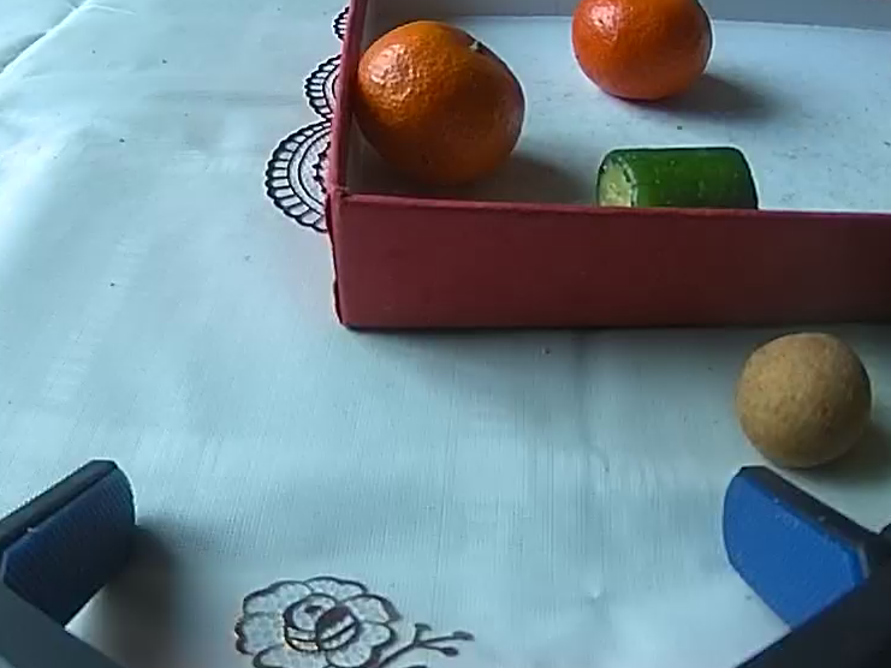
Which is at less depth: the red box or the orange at <439, 101>?
Answer:
the red box
Planning a pinch grasp on the orange at <439, 101>: how wide is it?
Answer:
about 0.044 m
